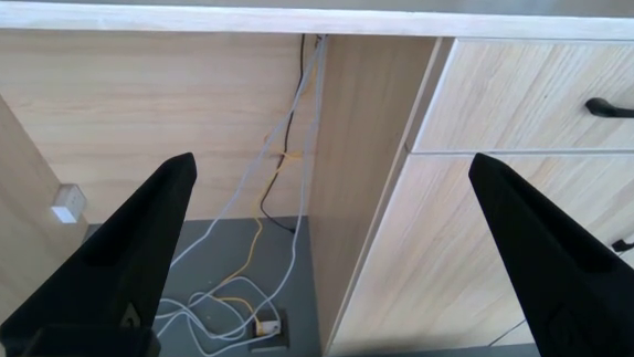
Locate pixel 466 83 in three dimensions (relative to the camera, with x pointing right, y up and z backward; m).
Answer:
(0.119, 0.075, -0.293)

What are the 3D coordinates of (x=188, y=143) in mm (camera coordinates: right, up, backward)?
(-342, 91, -974)

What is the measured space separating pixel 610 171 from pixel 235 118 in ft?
2.490

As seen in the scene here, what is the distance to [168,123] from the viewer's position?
919 millimetres

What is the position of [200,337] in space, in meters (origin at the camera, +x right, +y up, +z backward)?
(-0.322, -0.443, -1.004)

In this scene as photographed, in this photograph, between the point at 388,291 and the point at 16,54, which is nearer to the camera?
the point at 388,291

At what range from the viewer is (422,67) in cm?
33.6

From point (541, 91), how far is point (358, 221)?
1.093 feet

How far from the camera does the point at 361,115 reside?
53.8cm

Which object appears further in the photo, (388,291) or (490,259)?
(388,291)

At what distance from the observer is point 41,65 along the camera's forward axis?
77.7 cm

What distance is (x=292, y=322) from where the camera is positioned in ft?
3.427

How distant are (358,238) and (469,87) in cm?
33.0

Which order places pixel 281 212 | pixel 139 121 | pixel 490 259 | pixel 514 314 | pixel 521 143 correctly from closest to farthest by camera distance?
1. pixel 521 143
2. pixel 490 259
3. pixel 514 314
4. pixel 139 121
5. pixel 281 212

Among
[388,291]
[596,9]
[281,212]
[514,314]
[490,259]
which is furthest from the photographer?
[281,212]

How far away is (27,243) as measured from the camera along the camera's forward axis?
0.893m

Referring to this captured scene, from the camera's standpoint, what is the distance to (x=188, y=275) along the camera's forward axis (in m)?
1.105

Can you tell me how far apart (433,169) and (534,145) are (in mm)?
90

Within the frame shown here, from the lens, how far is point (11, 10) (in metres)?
0.241

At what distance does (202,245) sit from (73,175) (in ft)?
1.381

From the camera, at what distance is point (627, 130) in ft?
1.057

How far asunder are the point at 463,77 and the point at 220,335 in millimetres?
964

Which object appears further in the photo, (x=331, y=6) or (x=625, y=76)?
(x=625, y=76)
